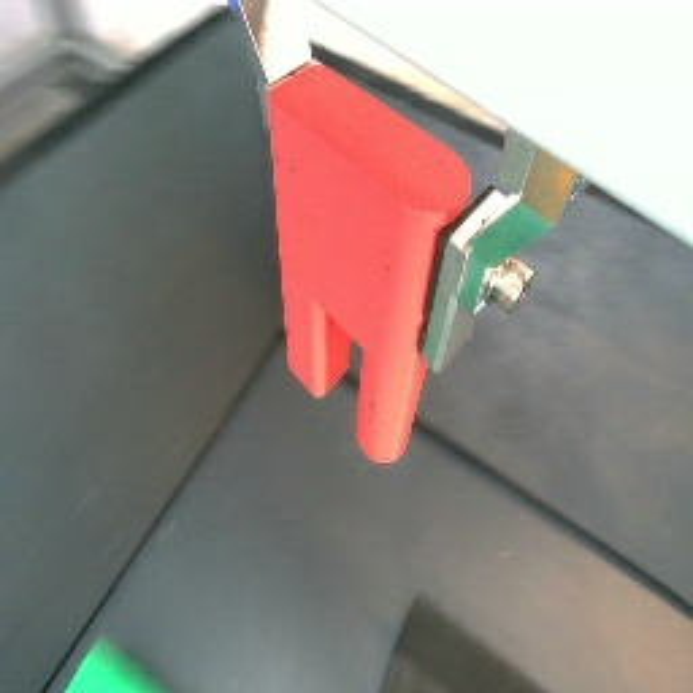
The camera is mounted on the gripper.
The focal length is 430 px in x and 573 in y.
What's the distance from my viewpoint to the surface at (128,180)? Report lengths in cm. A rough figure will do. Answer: About 34 centimetres from the camera.
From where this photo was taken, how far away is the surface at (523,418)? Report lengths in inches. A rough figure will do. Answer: 15 inches from the camera.
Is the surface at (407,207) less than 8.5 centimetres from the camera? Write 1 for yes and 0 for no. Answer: 0
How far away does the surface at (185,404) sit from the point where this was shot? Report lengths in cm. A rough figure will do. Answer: 37 centimetres from the camera.
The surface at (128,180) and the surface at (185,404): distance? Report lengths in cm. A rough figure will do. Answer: ~15 centimetres
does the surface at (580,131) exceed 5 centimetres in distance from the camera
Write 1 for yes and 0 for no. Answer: 1
